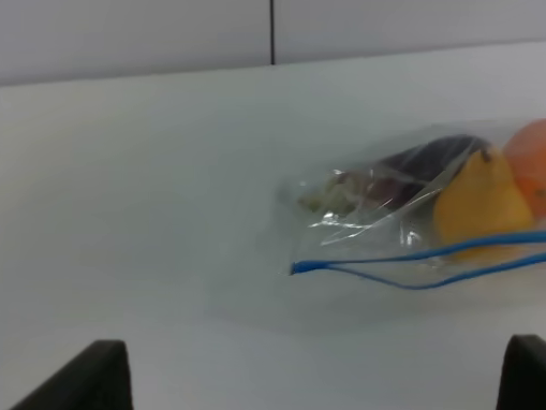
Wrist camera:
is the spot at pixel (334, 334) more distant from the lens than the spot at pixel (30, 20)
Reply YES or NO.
NO
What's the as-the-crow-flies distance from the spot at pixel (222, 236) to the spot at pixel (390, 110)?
Roughly 21.7 cm
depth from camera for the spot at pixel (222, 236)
Roughly 51.6 cm
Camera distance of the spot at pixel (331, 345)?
Roughly 44.3 cm
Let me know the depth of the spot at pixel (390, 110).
Roughly 61.9 cm
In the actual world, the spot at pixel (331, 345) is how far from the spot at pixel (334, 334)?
Roughly 0.9 cm
